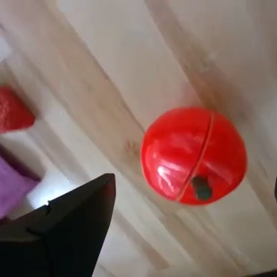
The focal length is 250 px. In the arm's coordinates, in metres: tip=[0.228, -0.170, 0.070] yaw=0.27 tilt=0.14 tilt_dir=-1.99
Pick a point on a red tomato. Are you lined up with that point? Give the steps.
Red tomato: pixel (194, 155)
Spot straight below the gripper: (197, 156)
Gap right in the picture ≈ -0.001 m
Gap up in the picture ≈ 0.000 m
Picture right, in the arm's axes = (cos(yaw), sin(yaw)) = (cos(0.27), sin(0.27)) = (0.964, 0.267)
Picture up, in the arm's axes = (-sin(yaw), cos(yaw)) = (-0.267, 0.964)
Move = gap right * picture right + gap up * picture up = -0.001 * (0.964, 0.267) + 0.000 * (-0.267, 0.964) = (-0.001, 0.000) m
New position = tip + move = (0.228, -0.170) + (-0.001, 0.000) = (0.227, -0.170) m
Distance to move = sqrt((-0.001)^2 + 0.000^2) = 0.001 m
Lined up (within 0.02 m)? 0.001 < 0.02, so yes
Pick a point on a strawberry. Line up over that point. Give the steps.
Strawberry: pixel (3, 111)
Spot straight below the gripper: (197, 156)
Gap right in the picture ≈ -0.129 m
Gap up in the picture ≈ 0.011 m
Picture right, in the arm's axes = (cos(yaw), sin(yaw)) = (cos(0.27), sin(0.27)) = (0.964, 0.267)
Picture up, in the arm's axes = (-sin(yaw), cos(yaw)) = (-0.267, 0.964)
Move = gap right * picture right + gap up * picture up = -0.129 * (0.964, 0.267) + 0.011 * (-0.267, 0.964) = (-0.127, -0.024) m
New position = tip + move = (0.228, -0.170) + (-0.127, -0.024) = (0.101, -0.194) m
Distance to move = sqrt((-0.127)^2 + (-0.024)^2) = 0.129 m
Lined up to begin with (within 0.02 m)? 0.129 >= 0.02, so no
